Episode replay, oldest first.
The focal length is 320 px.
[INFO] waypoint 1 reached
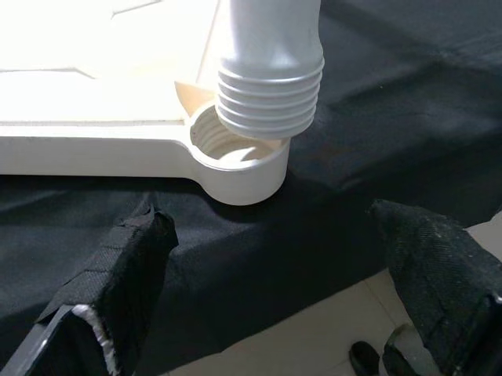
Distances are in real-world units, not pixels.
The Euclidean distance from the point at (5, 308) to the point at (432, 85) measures 31.3 centimeters.
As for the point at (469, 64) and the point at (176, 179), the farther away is the point at (469, 64).
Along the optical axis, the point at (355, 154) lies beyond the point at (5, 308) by 5.2 centimeters.
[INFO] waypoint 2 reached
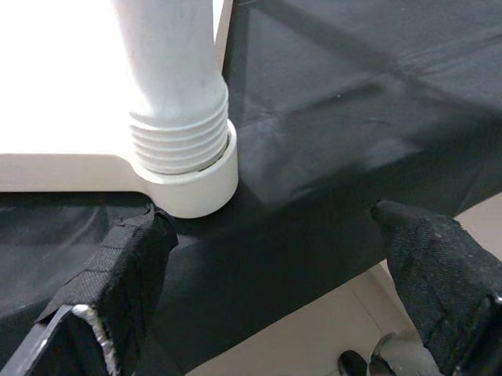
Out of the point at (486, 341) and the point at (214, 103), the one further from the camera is the point at (214, 103).
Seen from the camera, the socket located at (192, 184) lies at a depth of 14.0 centimeters.
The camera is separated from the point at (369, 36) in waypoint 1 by 30.2 centimeters.
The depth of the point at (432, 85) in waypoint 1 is 24.9 centimeters.
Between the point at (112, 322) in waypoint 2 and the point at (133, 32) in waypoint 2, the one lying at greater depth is the point at (133, 32) in waypoint 2.
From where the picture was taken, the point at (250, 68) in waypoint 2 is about 27.8 centimeters away.
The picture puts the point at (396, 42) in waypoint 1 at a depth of 29.3 centimeters.
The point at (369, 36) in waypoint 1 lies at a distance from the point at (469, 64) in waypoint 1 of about 8.9 centimeters.
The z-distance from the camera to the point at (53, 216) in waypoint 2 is 17.7 centimeters.
